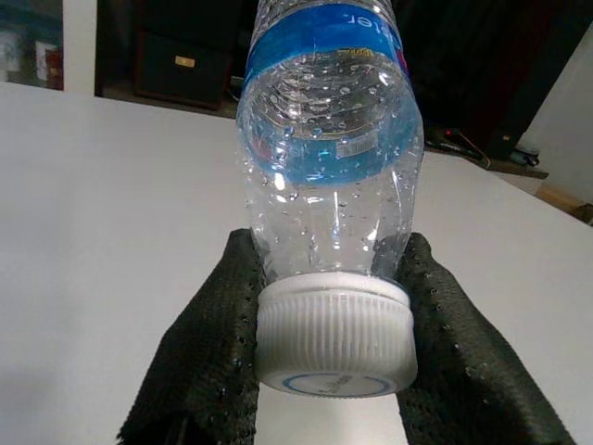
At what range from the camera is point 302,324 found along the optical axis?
64 millimetres

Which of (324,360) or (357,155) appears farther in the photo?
(357,155)

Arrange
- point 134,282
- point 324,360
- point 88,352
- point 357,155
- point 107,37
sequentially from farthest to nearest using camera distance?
point 107,37 → point 134,282 → point 88,352 → point 357,155 → point 324,360

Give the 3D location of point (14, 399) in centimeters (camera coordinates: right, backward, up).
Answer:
(-12.0, -15.8, -7.6)

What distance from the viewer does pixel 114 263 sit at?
0.805ft

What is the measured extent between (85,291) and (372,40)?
208 millimetres

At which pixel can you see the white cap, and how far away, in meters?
(335, 336), 0.063 meters

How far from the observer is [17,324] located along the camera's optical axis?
18.8 centimetres

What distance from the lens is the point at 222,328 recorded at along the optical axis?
0.204ft

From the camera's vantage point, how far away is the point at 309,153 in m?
0.090

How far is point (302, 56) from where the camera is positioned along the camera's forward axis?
9.6cm

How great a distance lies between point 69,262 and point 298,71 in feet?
0.690

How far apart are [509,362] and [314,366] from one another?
31 mm

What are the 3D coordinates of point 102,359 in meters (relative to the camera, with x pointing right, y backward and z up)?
(-0.097, -0.185, -0.070)

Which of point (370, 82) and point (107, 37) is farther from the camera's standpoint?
point (107, 37)

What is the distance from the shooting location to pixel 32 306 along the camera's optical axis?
200 mm

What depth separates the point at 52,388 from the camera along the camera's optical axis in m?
0.166

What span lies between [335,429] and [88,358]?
124mm
